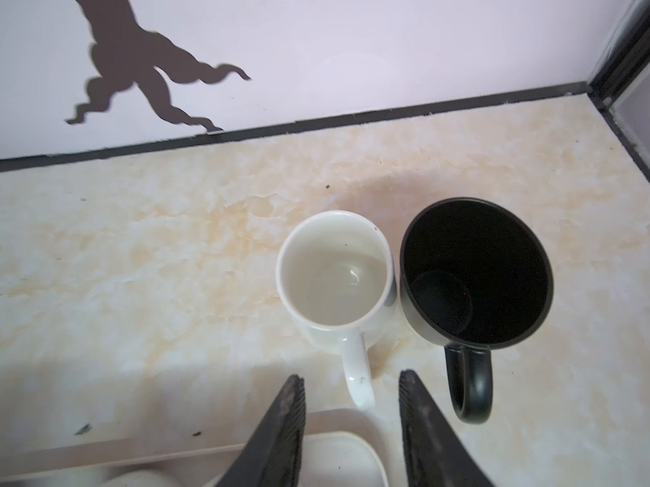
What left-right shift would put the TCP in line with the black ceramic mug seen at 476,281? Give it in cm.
My estimate is 11.2 centimeters right.
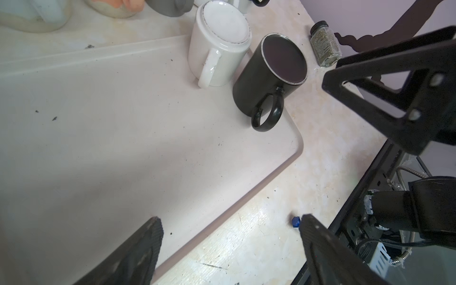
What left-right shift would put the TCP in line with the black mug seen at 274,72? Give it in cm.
My estimate is 5.7 centimeters right.
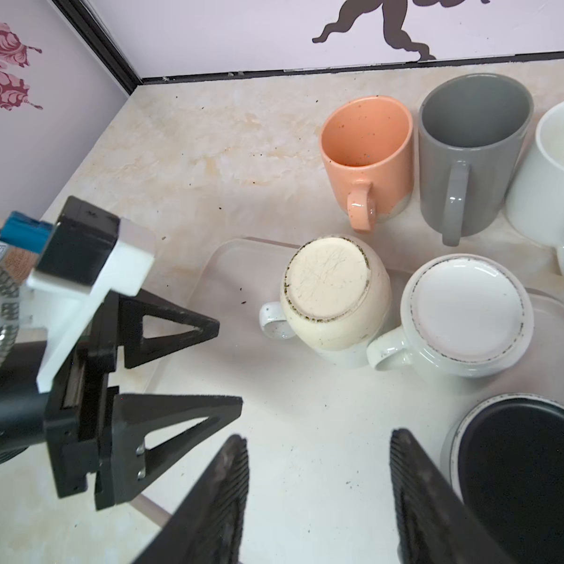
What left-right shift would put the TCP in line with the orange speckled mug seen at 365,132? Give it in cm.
My estimate is 5.7 centimeters right.
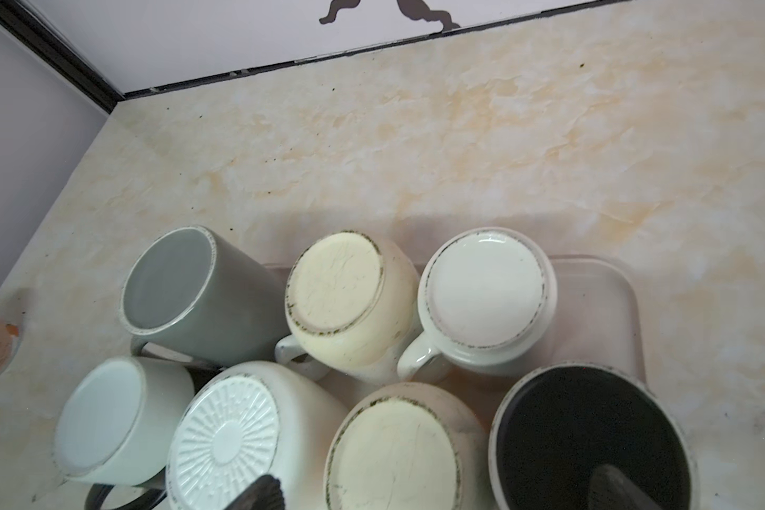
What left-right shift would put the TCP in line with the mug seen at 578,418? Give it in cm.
My estimate is 6.3 centimeters right.
